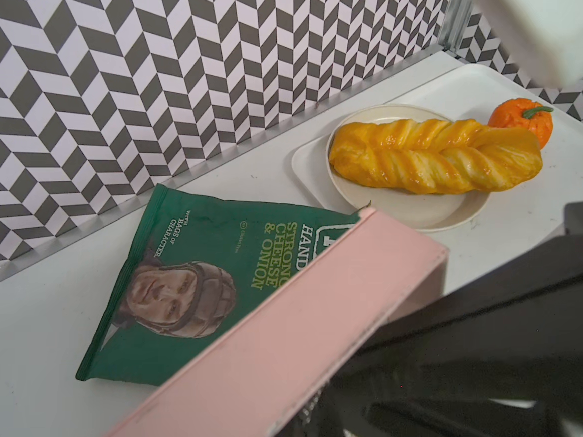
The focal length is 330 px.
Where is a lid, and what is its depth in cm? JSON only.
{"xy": [268, 340], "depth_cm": 8.9}
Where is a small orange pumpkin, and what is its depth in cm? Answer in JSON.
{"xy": [523, 120], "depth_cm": 40.3}
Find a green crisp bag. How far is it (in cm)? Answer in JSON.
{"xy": [190, 290], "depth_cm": 32.8}
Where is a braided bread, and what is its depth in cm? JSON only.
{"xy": [436, 160], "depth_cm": 37.2}
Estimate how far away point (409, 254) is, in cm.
10.4
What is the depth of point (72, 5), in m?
0.266
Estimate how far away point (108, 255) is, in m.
0.384
